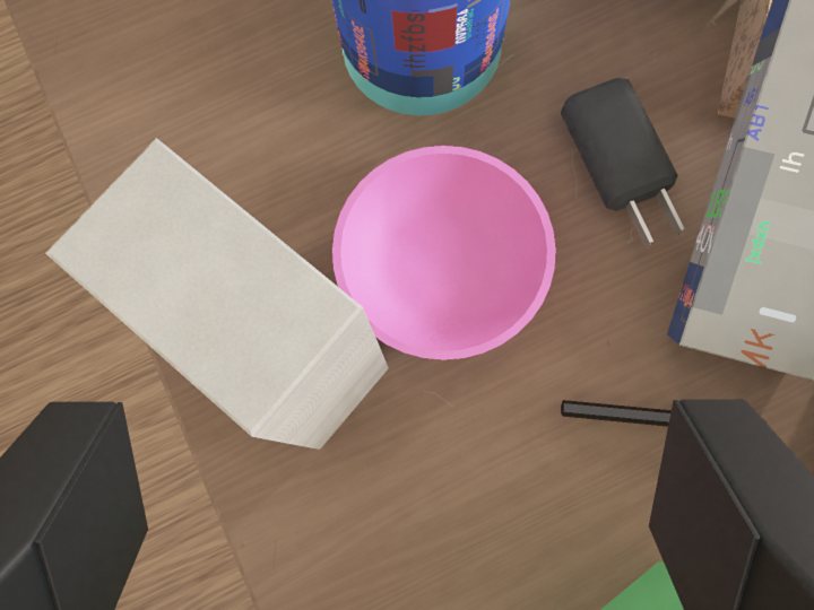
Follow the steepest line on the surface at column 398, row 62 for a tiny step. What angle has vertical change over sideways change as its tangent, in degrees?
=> 90
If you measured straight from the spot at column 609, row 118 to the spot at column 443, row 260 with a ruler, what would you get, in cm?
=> 8.3
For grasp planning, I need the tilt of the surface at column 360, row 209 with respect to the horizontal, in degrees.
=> 59
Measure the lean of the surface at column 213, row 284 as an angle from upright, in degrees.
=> 90
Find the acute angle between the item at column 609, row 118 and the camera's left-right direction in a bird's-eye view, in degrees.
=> 69
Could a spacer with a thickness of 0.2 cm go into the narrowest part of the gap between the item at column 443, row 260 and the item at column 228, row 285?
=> Yes.
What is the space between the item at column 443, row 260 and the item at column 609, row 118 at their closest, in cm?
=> 2.7
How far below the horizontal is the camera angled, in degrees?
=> 77
